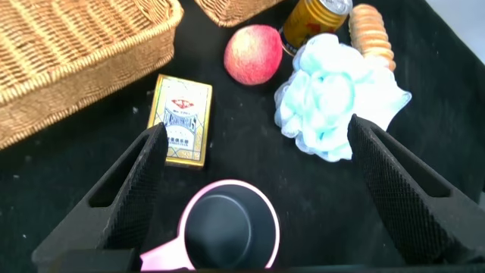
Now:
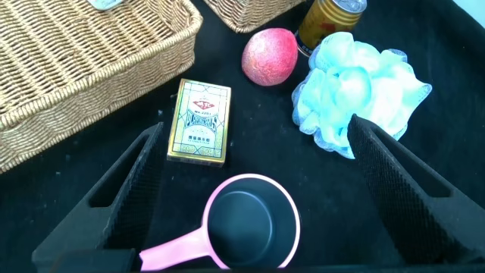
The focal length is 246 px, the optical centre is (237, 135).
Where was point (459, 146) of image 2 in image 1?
[429, 149]
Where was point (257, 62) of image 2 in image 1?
[240, 60]
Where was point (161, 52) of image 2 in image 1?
[136, 46]
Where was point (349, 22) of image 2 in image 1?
[334, 23]
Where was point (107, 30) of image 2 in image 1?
[75, 16]
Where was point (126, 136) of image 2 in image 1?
[96, 135]
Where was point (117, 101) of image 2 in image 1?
[87, 98]
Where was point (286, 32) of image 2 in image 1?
[271, 31]
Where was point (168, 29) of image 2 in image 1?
[145, 18]
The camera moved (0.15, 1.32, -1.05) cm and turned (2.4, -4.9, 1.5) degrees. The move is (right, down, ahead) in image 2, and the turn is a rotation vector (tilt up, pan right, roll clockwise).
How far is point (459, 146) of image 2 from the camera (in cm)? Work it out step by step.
Match in image 1: (429, 149)
Lens distortion: small
Corrected for the turn = (429, 149) rotated by (-2.4, 4.9, -1.5) degrees = (467, 155)
Parallax in y = 155 - 146 = 9 px, too small to triangulate
Depth by eye ≈ 38.1 cm
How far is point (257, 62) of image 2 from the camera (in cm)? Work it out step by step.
Match in image 1: (240, 60)
Lens distortion: small
Corrected for the turn = (240, 60) rotated by (-2.4, 4.9, -1.5) degrees = (259, 71)
Parallax in y = 71 - 62 = 9 px, too small to triangulate
Depth by eye ≈ 29.3 cm
